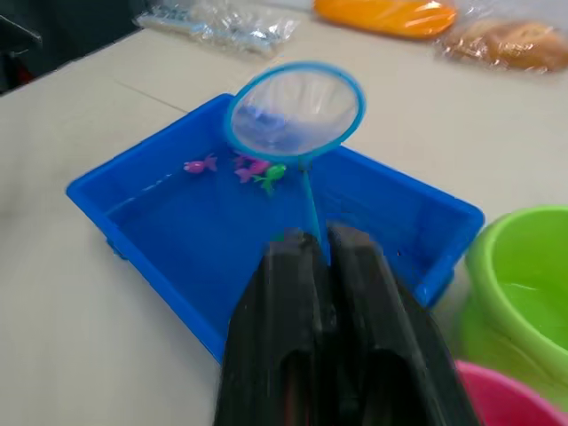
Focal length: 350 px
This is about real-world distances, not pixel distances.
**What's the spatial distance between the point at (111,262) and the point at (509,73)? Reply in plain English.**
Close to 54.1 cm.

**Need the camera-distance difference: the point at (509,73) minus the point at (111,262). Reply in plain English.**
My estimate is 16.3 cm.

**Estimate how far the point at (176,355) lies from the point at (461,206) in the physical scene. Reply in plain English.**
roughly 22.6 cm

